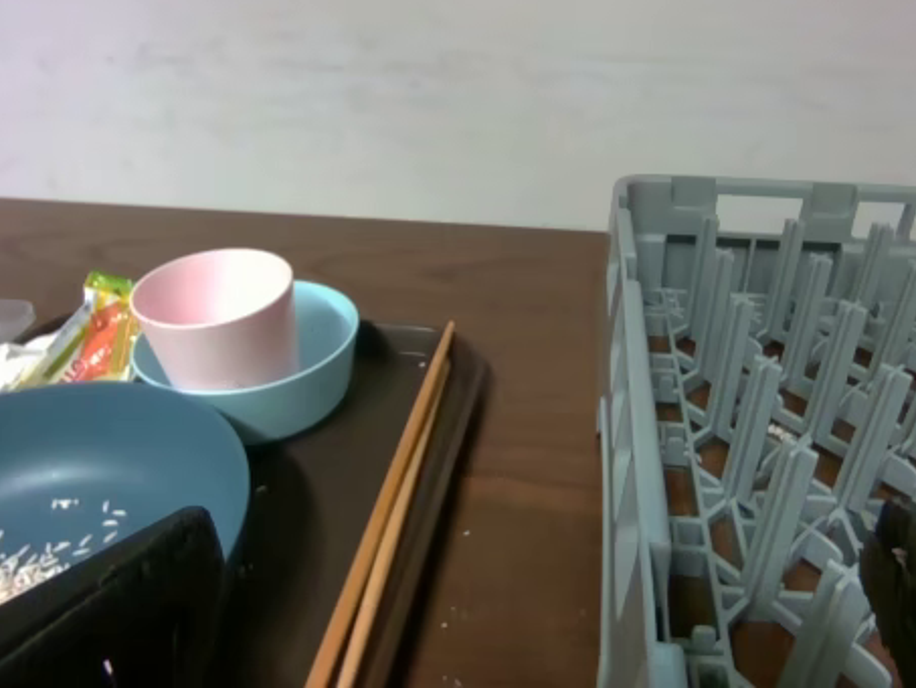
After mirroring the image top-to-bottom, is the pale pink cup on the right or left side? Return JSON.
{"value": "left"}
As the camera sees it, are both 'the gripper isn't left of the pale pink cup' and 'the pale pink cup isn't right of the gripper' true? Return JSON.
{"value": "yes"}
